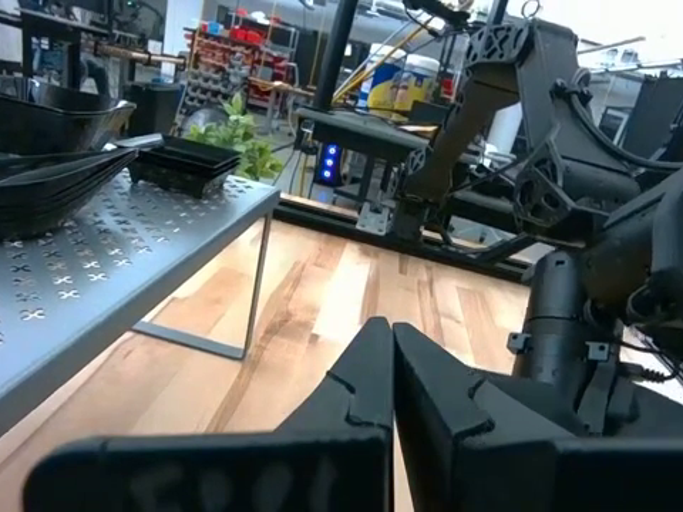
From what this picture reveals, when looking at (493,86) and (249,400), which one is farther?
(493,86)

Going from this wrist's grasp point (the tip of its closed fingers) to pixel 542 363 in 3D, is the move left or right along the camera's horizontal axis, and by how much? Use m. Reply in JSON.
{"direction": "right", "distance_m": 0.105}

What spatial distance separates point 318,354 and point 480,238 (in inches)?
23.50

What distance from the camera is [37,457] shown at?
27.7 centimetres

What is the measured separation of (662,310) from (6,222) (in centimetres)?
30.3

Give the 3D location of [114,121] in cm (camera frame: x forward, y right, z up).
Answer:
(31.2, -15.2, 9.0)

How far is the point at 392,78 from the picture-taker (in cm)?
137.8

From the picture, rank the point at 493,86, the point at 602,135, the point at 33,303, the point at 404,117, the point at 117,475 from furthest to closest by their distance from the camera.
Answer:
the point at 404,117 > the point at 493,86 > the point at 602,135 > the point at 33,303 > the point at 117,475

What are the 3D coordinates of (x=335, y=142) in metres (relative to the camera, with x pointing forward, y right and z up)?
(1.148, -0.015, 0.281)

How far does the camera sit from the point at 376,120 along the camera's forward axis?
4.118 feet

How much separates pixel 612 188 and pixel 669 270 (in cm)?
9.5

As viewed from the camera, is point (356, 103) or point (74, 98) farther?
point (356, 103)

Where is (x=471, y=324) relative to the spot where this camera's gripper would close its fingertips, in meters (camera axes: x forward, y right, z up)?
(0.469, 0.152, -0.067)

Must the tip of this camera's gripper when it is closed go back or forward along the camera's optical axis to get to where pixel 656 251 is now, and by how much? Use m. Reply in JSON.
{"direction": "forward", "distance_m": 0.113}

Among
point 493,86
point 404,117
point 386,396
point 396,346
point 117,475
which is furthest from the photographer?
point 404,117

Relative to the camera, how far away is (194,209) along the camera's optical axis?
0.268 meters

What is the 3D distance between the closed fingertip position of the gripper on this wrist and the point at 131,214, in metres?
0.186

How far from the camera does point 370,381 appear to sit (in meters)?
0.073

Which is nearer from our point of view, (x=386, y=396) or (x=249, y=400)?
(x=386, y=396)

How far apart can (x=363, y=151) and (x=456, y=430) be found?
42.88 inches

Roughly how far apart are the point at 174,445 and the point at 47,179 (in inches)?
7.99

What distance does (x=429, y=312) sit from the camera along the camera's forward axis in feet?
1.906

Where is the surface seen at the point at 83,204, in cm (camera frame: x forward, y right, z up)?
(22.0, -12.2, 2.4)

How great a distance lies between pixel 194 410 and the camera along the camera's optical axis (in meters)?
0.339

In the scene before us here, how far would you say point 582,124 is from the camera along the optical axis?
33.0 centimetres

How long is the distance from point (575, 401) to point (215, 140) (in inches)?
22.34

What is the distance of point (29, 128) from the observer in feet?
0.911
